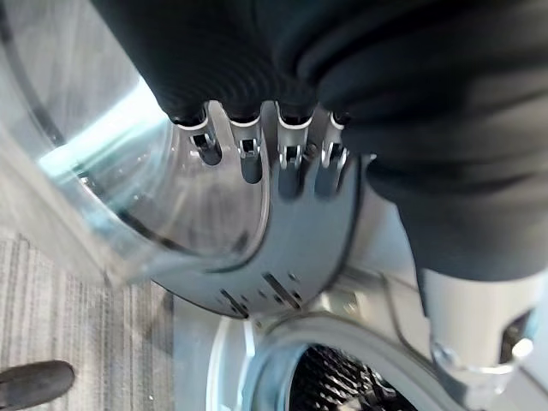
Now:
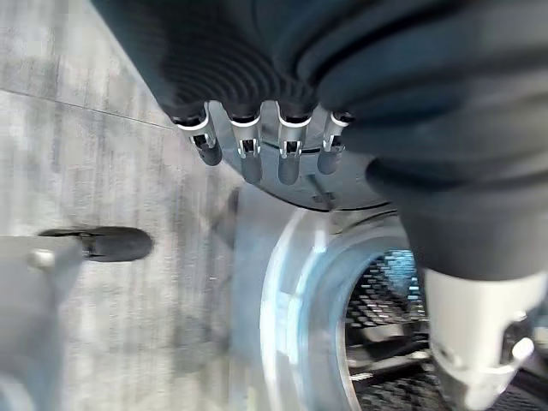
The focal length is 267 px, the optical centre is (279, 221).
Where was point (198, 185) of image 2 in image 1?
[126, 294]
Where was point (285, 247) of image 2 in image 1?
[221, 352]
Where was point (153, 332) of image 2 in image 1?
out of view
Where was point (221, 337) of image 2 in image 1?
out of view
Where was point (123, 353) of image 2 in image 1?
out of view
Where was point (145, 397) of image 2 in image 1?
out of view
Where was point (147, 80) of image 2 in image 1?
on the gripper
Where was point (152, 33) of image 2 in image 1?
on the gripper
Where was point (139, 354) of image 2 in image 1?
out of view
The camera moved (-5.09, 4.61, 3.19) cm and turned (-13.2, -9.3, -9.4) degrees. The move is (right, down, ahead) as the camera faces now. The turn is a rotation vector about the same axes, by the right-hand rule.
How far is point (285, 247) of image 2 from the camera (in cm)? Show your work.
Match in image 1: (221, 352)
Lens distortion: small
Corrected for the turn = (221, 352) rotated by (13.2, 9.3, 9.4) degrees = (254, 274)
Parallax in x = 254 - 285 = -31 px
Pixels from centre = 254 - 279 = -25 px
Depth = (focal length · move right - pixels from centre · move ahead) / parallax = (267 · (-5.09) - (-25) · 3.19) / (-31) = (-1359.03 - (-79.75)) / (-31) = -1279.28 / (-31) = 41.3 cm
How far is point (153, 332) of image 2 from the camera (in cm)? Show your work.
Match in image 1: out of view, so can't triangulate
Estimated depth ≈ 53.3 cm
